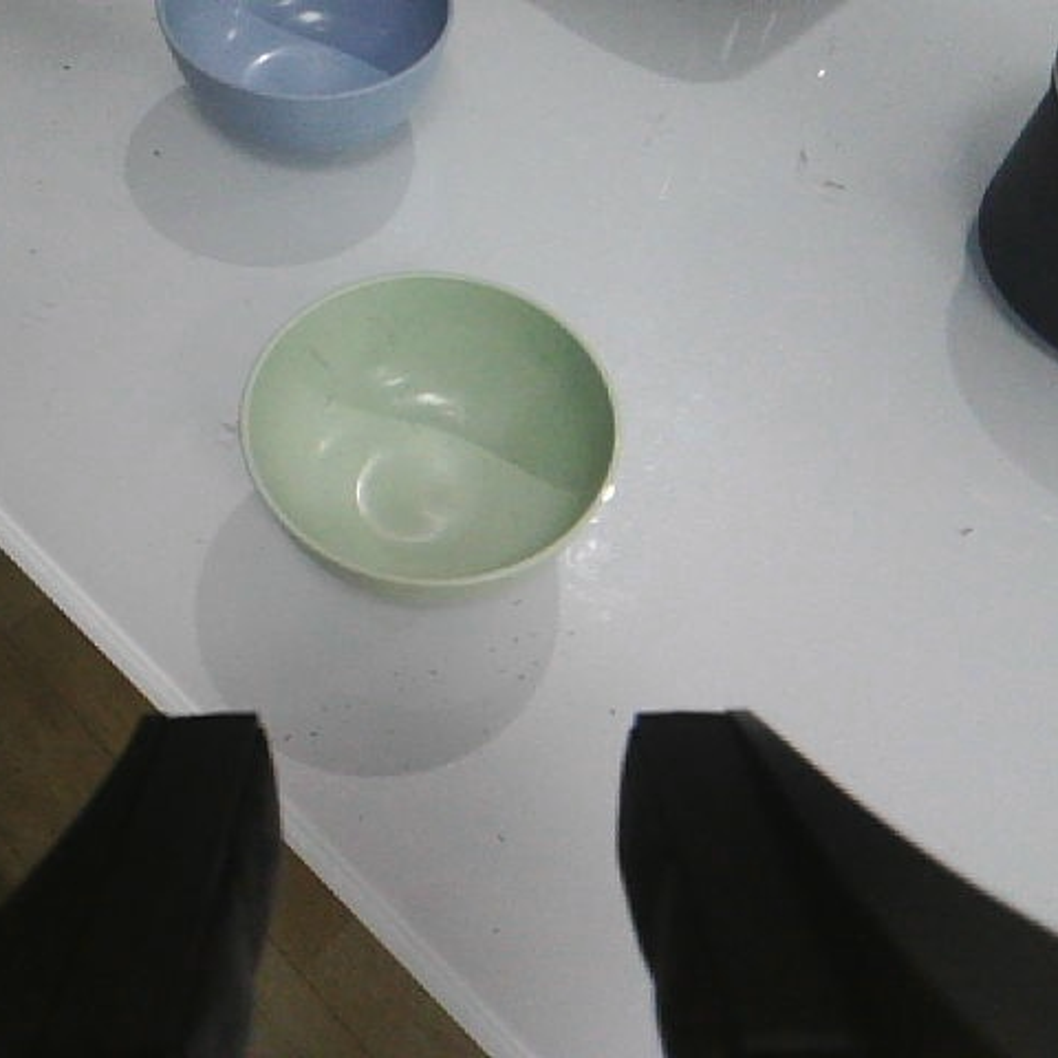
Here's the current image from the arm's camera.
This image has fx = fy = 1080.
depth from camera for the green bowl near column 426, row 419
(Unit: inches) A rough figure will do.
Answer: ~17 inches
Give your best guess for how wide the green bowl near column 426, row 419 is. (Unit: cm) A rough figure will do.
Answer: ~13 centimetres
